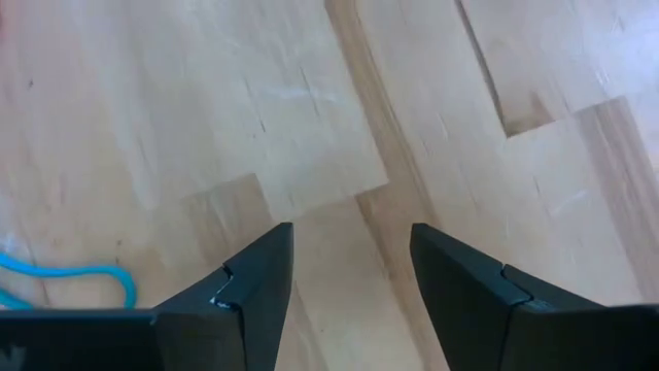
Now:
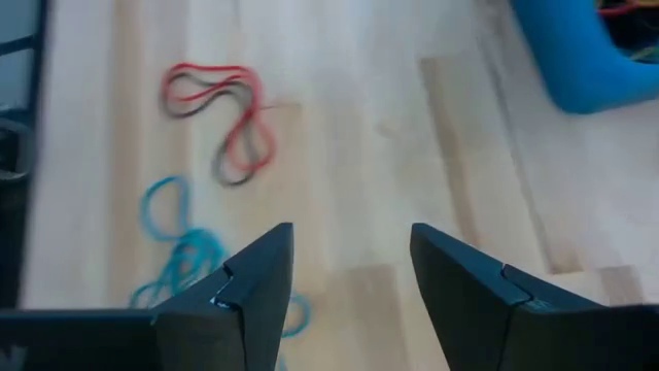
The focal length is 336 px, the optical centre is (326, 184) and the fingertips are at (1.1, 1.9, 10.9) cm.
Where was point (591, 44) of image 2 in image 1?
out of view
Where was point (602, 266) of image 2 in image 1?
[582, 107]
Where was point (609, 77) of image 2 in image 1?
out of view
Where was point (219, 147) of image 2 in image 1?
out of view
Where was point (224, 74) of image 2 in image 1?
out of view
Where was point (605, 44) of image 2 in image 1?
out of view
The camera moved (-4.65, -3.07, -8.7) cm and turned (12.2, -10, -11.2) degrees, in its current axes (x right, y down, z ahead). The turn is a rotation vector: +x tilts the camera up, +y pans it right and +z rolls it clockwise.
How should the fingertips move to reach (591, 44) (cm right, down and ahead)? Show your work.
Same point in image 1: out of view, so can't triangulate
Depth by eye ≈ 16.2 cm
Right of the camera ≈ 13.0 cm
Down from the camera ≈ -6.9 cm
From the fingertips = (right, down, depth) - fingertips = (13.0, -6.9, 16.2) - (1.1, 1.9, 10.9) = (11.9, -8.8, 5.3) cm
Would the fingertips close on that exact spot? no
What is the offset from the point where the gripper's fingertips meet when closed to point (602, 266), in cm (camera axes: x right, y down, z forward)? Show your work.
Same point in image 1: (582, 107)
Lens distortion: small
Without the rotation = (582, 107) rotated by (-12.2, 10, 11.2) degrees = (691, 238)
Disparity in x = 691 - 602 = 89 px
Pixels from centre = 691 - 326 = 365 px
Depth = (focal length · move right - pixels from centre · move ahead) / disparity = (336 · (-4.65) - 365 · (-8.7)) / 89 = (-1562.4 - (-3175.5)) / 89 = 1613.1 / 89 = 18.1 cm
Right of the camera ≈ 15.1 cm
Down from the camera ≈ 4.5 cm
From the fingertips = (right, down, depth) - fingertips = (15.1, 4.5, 18.1) - (1.1, 1.9, 10.9) = (14.0, 2.6, 7.2) cm
Would the fingertips close on that exact spot? no
